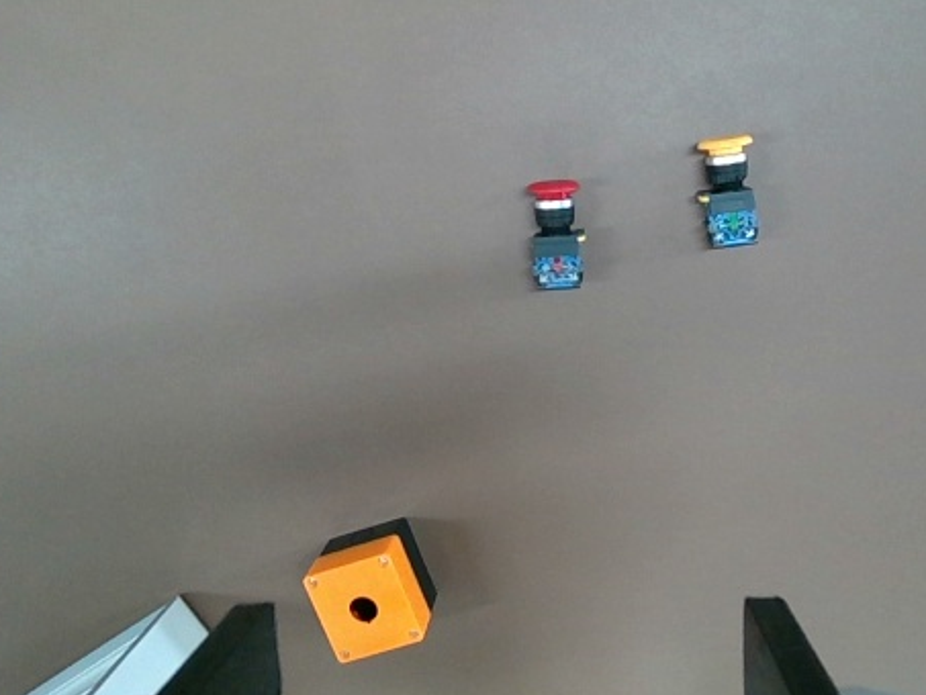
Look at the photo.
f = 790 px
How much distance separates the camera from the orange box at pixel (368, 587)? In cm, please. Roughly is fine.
60 centimetres.

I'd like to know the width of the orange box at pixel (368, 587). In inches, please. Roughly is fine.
Roughly 3 inches.

